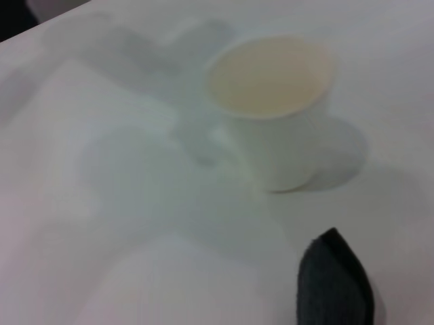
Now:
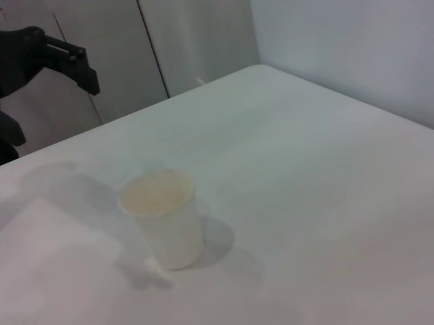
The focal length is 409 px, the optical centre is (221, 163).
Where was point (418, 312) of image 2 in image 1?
out of view
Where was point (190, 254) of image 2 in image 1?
[304, 172]
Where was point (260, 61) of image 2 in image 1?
out of view
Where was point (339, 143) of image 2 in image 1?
out of view
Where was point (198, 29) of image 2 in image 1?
out of view
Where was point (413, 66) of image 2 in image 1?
out of view
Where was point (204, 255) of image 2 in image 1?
[320, 172]
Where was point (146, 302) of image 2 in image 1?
[243, 240]
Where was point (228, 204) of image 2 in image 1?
[345, 93]
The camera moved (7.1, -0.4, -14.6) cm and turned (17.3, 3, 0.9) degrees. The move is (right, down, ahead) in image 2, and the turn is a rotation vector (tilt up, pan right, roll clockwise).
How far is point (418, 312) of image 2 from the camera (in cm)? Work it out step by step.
Same point in image 1: out of view, so can't triangulate
Depth by eye ≈ 32.0 cm
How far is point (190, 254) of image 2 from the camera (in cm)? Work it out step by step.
Same point in image 1: (304, 172)
Lens distortion: small
With the camera's turn undone = (304, 172) rotated by (-17.3, -3, -0.9) degrees = (287, 298)
Disparity in x = 287 − 190 = 97 px
Pixels from centre = 287 − 221 = 66 px
Depth = (focal length × move right − pixels from centre × move ahead) ÷ disparity = (409 × 7.1 − 66 × (-14.6)) ÷ 97 = (2903.9 − (-963.6)) ÷ 97 = 3867.5 ÷ 97 = 39.9 cm
